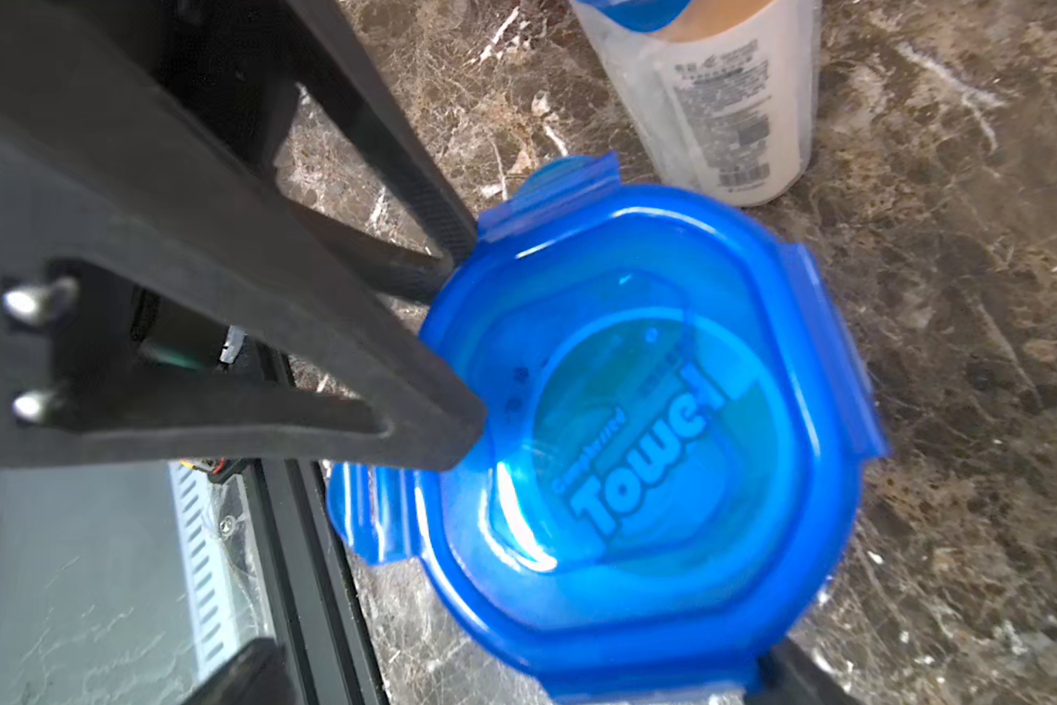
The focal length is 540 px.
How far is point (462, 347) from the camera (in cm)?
11.5
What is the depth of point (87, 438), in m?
0.083
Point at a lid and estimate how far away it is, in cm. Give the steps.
Pixel: (626, 542)
Endpoints: (502, 658), (755, 223)
Size in the image = sqrt((755 - 502)^2 + (658 - 223)^2) = 503 px
Actual size: about 8.3 cm
Depth = focal length * actual size / size in the image = 540 * 8.3 / 503 = 8.9 cm
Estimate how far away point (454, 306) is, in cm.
11.6
